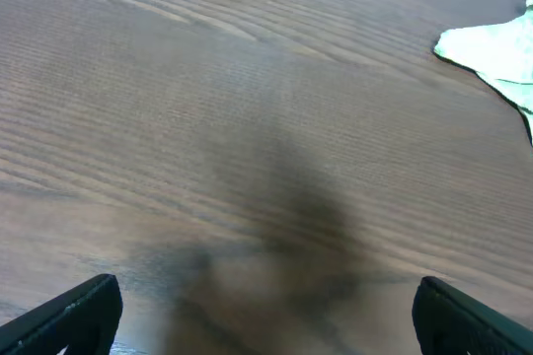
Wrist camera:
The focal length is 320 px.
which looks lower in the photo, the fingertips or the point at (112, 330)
the point at (112, 330)

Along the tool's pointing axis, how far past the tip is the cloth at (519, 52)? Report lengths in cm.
about 29.5 centimeters

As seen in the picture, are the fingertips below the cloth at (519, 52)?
yes

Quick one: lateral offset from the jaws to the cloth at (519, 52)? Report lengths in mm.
274 millimeters to the right

